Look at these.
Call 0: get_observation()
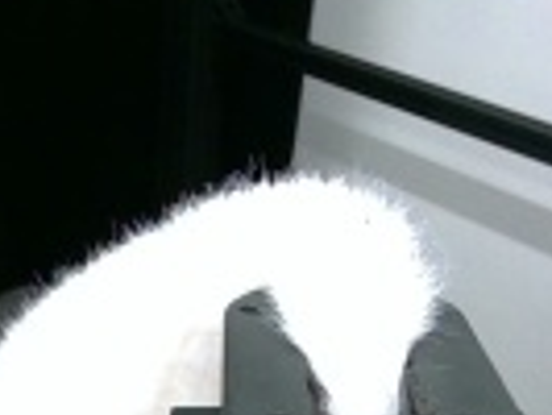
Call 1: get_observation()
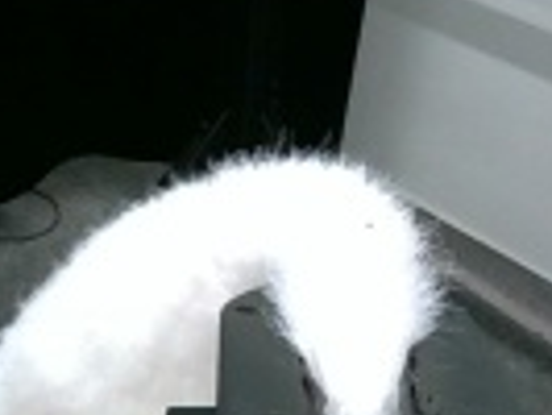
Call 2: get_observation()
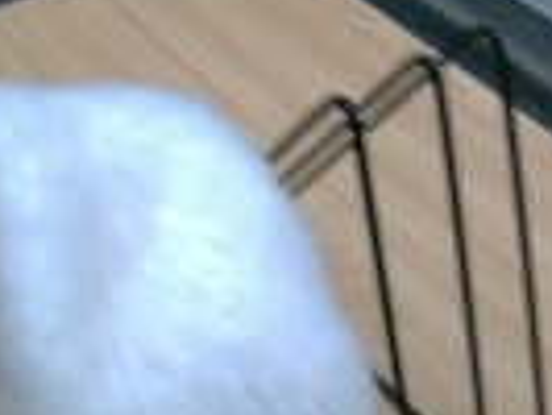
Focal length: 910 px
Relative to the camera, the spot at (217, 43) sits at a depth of 0.54m.
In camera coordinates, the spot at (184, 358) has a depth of 0.17m.
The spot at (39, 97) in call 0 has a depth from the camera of 1.60m.
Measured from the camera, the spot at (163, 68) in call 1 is 1.73m away.
